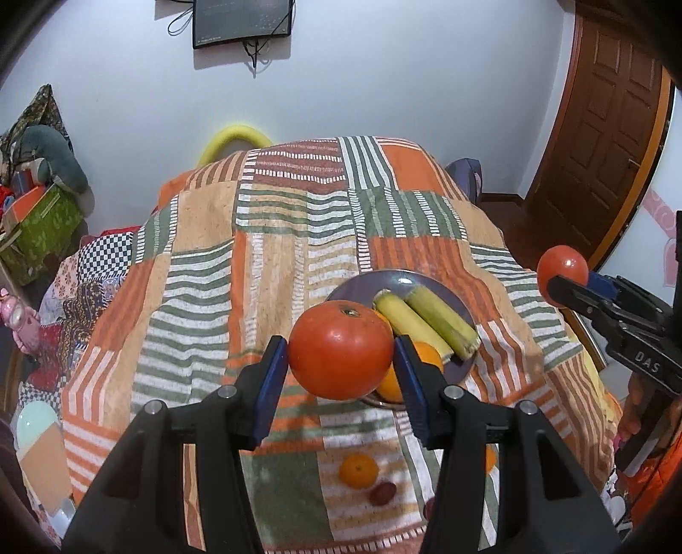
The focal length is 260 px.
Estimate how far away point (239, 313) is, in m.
0.30
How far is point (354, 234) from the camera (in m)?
0.40
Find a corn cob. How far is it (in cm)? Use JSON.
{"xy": [401, 316], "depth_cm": 29.0}
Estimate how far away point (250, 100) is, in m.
0.91
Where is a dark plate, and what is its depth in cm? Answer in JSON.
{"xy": [361, 289], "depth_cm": 34.2}
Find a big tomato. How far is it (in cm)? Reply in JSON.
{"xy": [339, 350], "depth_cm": 10.4}
